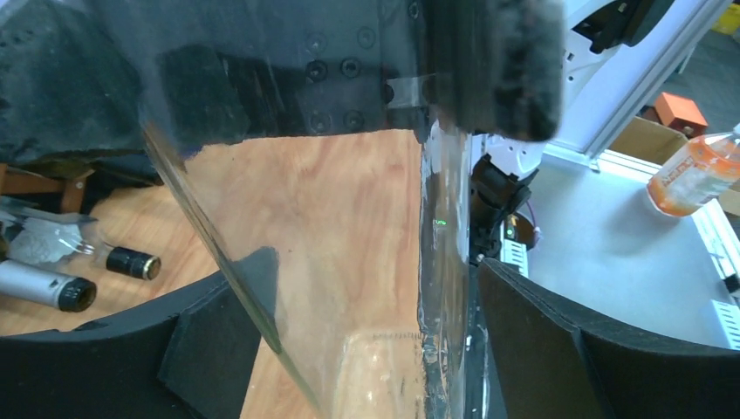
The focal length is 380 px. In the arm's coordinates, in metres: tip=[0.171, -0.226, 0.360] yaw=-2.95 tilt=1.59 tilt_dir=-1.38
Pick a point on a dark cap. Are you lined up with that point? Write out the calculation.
Dark cap: pixel (129, 262)
Spot straight below the gripper: below the picture
Offset right in the picture ≈ -0.235 m
Offset up in the picture ≈ 0.135 m
Picture right, in the arm's axes = (cos(yaw), sin(yaw)) = (cos(-2.95), sin(-2.95)) = (-0.982, -0.190)
Picture up, in the arm's axes = (-sin(yaw), cos(yaw)) = (0.190, -0.982)
Move = offset right * picture right + offset up * picture up = -0.235 * (-0.982, -0.190) + 0.135 * (0.190, -0.982) = (0.256, -0.088) m
Goal = tip + move = (0.171, -0.226) + (0.256, -0.088) = (0.427, -0.314) m
Distance to move = sqrt(0.256^2 + (-0.088)^2) = 0.271 m
Lined up (within 0.02 m)? 0.271 >= 0.02, so no
